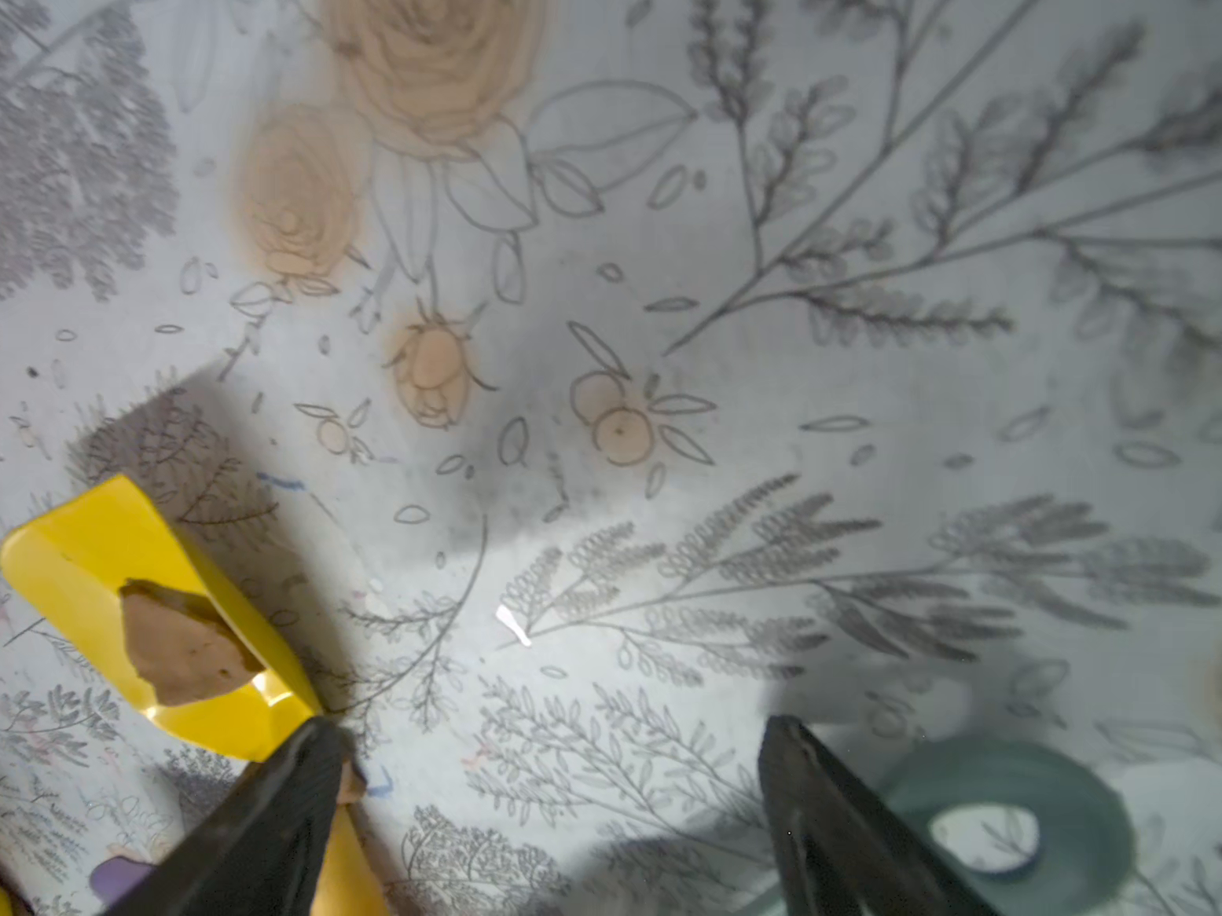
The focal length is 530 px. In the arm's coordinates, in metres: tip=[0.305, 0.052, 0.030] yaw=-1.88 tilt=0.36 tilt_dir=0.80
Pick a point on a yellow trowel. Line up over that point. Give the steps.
Yellow trowel: pixel (130, 560)
Where the gripper would land: (584, 665)
Gap right in the image ≈ -0.110 m
Gap up in the image ≈ 0.012 m
Image right, in the arm's axes = (cos(yaw), sin(yaw)) = (cos(-1.88), sin(-1.88)) = (-0.304, -0.953)
Image up, in the arm's axes = (-sin(yaw), cos(yaw)) = (0.953, -0.304)
Move = gap right * image right + gap up * image up = -0.110 * (-0.304, -0.953) + 0.012 * (0.953, -0.304) = (0.045, 0.101) m
Target = tip + move = (0.305, 0.052) + (0.045, 0.101) = (0.350, 0.153) m
Length of the move = sqrt(0.045^2 + 0.101^2) = 0.111 m
Lined up before the move (within 0.02 m)? 0.111 >= 0.02, so no
